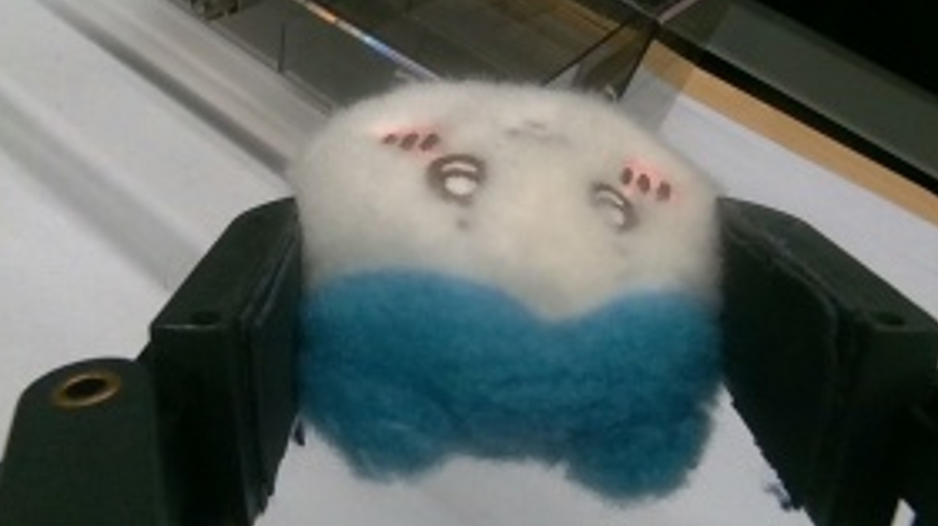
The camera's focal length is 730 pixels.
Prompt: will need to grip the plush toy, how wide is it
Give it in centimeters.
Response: The plush toy: about 4.8 centimeters.

